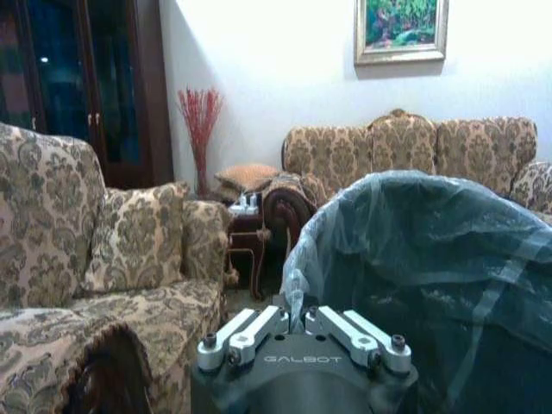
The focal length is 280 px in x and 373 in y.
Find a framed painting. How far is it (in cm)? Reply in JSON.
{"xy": [395, 30], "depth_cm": 250.4}
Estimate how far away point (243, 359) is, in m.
0.132
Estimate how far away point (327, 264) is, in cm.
24.8
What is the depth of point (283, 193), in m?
1.876
